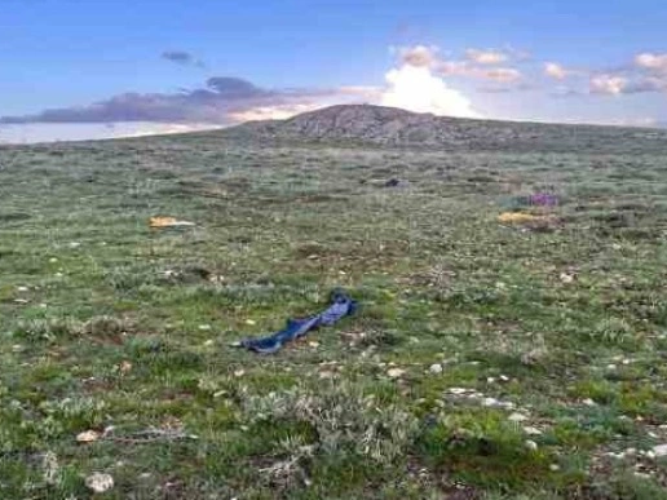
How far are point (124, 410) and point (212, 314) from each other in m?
4.87

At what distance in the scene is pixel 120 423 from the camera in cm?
911

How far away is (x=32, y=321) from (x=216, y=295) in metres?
3.55

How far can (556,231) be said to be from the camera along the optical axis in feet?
82.7

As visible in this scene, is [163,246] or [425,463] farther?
[163,246]

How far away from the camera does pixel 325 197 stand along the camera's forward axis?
35969mm

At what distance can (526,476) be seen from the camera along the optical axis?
25.5ft

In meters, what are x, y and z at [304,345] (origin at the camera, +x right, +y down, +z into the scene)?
(-0.45, 1.48, 12.38)

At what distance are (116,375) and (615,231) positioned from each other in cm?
1841

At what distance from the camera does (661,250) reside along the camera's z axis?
850 inches

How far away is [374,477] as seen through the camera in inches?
308

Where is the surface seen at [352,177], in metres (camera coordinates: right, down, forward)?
(1.16, -4.46, 49.25)

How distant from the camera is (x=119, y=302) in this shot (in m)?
15.1

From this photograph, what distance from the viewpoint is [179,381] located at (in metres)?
10.5

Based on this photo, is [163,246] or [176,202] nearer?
[163,246]

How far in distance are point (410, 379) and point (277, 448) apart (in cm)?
293

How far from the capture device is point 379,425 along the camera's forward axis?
8.73 meters

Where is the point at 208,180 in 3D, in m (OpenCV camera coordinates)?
(-6.92, -3.87, 44.29)

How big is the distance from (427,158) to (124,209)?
152ft

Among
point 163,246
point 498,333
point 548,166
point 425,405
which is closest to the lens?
point 425,405

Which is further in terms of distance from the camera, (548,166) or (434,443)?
(548,166)

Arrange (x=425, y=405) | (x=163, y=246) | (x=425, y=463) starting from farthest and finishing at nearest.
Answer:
(x=163, y=246) > (x=425, y=405) > (x=425, y=463)

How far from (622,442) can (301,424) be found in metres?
3.46
